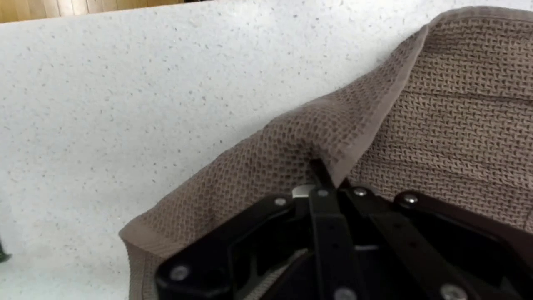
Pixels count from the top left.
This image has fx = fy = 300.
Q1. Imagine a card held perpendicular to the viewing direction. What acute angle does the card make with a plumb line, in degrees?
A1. 75

